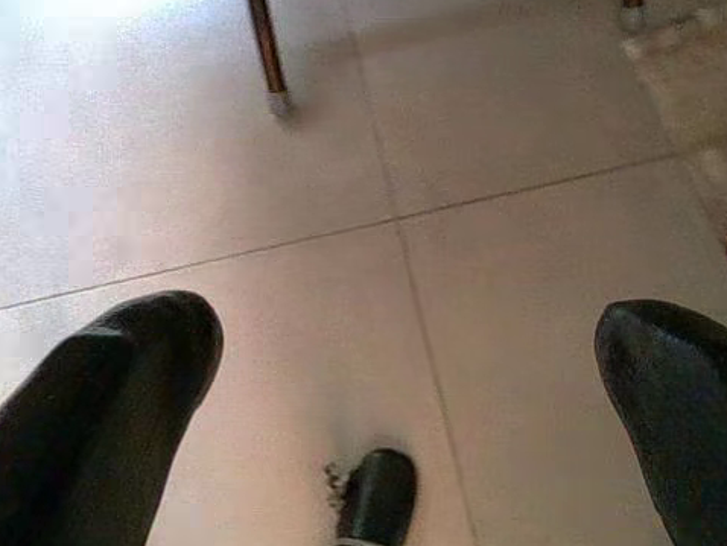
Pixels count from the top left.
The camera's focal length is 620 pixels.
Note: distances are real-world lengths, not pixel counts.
Input: Tell me the distance between the point at 262,25 and the point at 460,446. Spell it out.
Output: forty-eight centimetres
Input: Depth of the point at 460,446 from the viewer? Spell it out.
Output: sixty-five centimetres
Input: What's the depth of the point at 470,391 in this frame? Spell it out.
Output: sixty-six centimetres
Input: How far away from the viewer does the point at 104,79 sit? Spell it out.
Output: seventy-two centimetres
Input: dist the point at 239,69 to the point at 393,262? Spell it out.
Output: twenty-nine centimetres
Input: What's the length of the vector from the point at 104,79 to the point at 707,116? Spell it out.
Output: seventy-one centimetres
Input: For this image, is the point at 239,69 less than 100 centimetres away from the camera? True or false?
Output: true
Input: What depth would a depth sensor at the camera report for the point at 262,25? Spell it out.
Output: sixty-three centimetres
